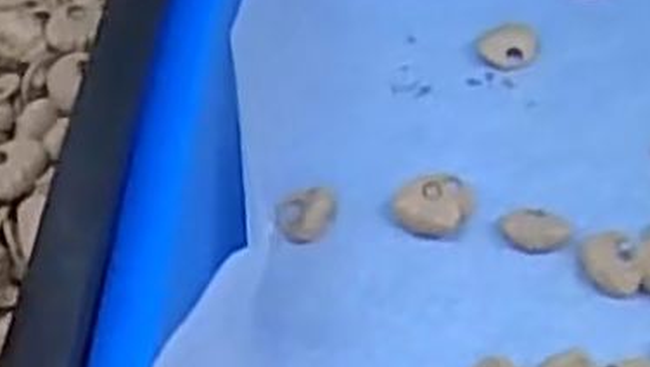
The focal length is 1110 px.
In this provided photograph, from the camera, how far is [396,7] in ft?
1.43

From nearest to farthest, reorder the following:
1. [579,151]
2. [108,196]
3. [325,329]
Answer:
1. [108,196]
2. [325,329]
3. [579,151]

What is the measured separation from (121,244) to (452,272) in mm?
119

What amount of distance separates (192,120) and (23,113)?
0.07 meters

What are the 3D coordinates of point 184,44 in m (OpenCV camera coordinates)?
(-0.042, -0.042, 0.336)

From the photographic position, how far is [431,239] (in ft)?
1.23

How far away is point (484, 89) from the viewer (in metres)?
0.41

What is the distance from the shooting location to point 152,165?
1.029ft

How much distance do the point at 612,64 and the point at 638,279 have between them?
97 mm

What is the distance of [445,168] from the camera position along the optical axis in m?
0.39

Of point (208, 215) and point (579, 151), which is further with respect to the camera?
point (579, 151)

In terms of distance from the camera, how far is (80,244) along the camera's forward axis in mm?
281

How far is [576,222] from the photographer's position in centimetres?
37.5

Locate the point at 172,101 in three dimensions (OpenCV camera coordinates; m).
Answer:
(-0.044, -0.024, 0.326)

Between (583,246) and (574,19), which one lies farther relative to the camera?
(574,19)

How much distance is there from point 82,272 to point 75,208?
0.02 meters

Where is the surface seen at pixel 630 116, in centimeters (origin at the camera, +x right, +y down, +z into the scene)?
(11.2, -2.4, 40.2)

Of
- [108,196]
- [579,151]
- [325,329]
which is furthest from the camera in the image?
[579,151]

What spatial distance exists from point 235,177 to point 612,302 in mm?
128

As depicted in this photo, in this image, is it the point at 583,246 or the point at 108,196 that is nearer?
the point at 108,196

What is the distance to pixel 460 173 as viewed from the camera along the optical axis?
1.279ft

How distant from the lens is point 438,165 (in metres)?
0.39

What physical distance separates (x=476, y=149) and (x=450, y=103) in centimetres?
2.4
